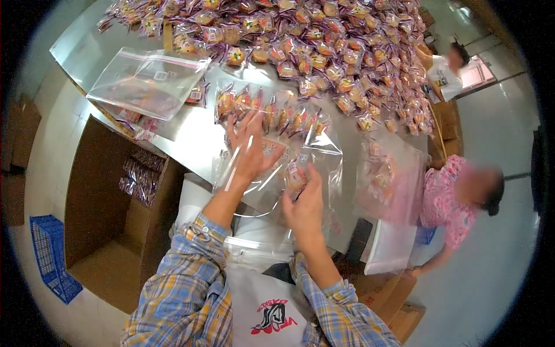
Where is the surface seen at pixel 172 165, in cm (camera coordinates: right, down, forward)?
(-30.4, -2.0, 47.0)

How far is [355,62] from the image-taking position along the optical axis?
519mm

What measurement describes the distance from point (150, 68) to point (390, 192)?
994 mm

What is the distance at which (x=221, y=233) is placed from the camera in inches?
13.30

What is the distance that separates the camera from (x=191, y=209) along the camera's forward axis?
473 millimetres

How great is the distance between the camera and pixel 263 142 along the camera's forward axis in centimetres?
47.3

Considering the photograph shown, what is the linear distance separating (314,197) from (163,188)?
42.6 cm

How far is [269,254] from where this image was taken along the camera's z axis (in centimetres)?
48.0

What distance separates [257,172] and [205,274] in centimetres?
24.3

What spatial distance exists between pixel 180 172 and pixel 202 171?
150 mm

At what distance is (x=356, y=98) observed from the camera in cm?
58.1

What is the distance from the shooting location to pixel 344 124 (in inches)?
23.17

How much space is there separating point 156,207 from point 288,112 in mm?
489

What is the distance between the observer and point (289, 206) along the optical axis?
1.205 feet

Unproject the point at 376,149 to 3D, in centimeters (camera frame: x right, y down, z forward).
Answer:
(38.7, -8.4, 58.9)

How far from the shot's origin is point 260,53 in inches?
18.19

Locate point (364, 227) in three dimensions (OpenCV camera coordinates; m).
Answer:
(0.334, 0.206, 0.570)
